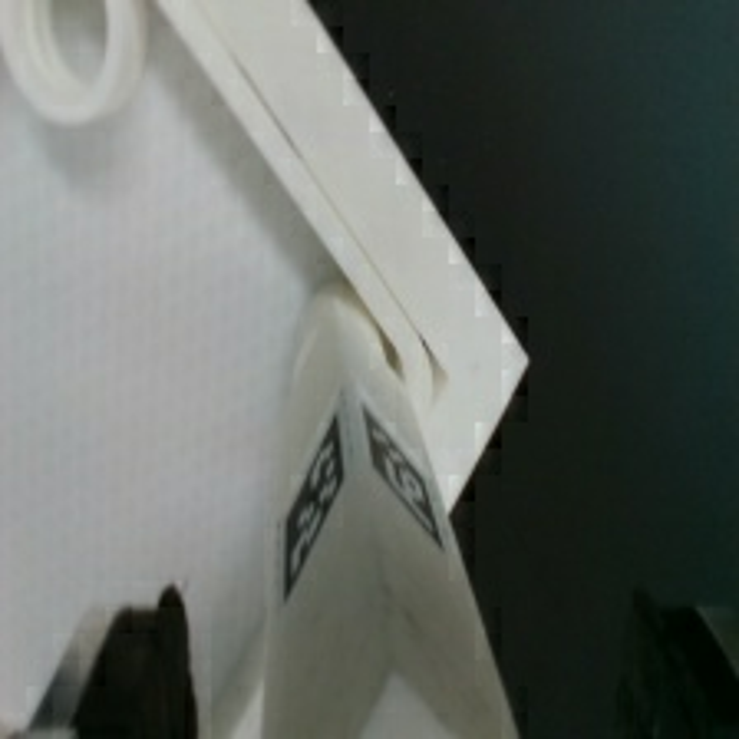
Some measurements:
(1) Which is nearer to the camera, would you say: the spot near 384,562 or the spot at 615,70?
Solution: The spot near 384,562, by the look of it.
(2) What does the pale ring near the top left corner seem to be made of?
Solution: It looks like smooth white plastic, though it could be another hard material.
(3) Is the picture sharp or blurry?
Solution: It is rather soft and blurry, with blocky compression marks along some edges.
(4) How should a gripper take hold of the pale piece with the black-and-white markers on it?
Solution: Close gently on its two sides, taking care not to scrape the markers or knock the white frame next to it.
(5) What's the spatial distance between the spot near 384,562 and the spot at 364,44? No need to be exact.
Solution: Approximately 13 cm.
